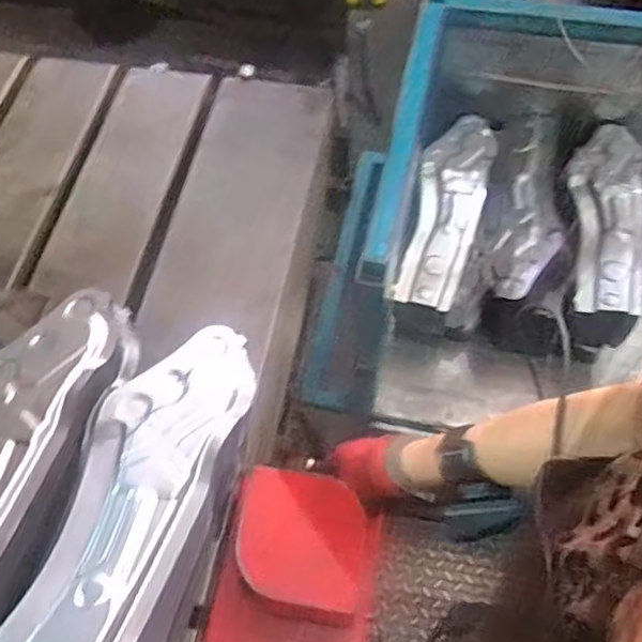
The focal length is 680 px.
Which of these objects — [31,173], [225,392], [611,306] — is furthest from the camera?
[611,306]

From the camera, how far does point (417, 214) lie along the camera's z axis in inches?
49.15

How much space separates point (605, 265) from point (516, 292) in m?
0.152

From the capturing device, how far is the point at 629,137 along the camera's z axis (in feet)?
4.346

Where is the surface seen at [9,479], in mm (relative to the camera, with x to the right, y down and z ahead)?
(-261, 133, 561)

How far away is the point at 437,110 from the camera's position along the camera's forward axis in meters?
1.319

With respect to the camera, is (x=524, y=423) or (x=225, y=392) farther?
(x=225, y=392)

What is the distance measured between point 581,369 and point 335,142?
613 millimetres

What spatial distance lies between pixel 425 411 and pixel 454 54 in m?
0.644

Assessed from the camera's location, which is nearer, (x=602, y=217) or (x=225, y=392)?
(x=225, y=392)

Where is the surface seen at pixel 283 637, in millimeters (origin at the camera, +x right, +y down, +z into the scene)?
(-36, 302, 640)

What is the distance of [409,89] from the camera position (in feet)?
4.231

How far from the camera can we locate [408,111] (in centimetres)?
131.6

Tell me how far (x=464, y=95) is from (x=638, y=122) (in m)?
0.337

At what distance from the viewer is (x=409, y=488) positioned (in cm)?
61.2

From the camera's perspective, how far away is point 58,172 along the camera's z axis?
92.3cm

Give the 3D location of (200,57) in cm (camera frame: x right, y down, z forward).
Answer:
(-48.3, -105.6, 275.7)

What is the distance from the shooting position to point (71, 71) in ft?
3.374

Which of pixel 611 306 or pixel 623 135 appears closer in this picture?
pixel 611 306

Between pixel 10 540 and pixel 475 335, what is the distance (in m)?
0.908

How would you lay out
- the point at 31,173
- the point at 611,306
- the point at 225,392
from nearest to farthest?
the point at 225,392 < the point at 31,173 < the point at 611,306

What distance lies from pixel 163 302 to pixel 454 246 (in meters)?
0.558

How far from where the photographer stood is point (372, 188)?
131.9 cm
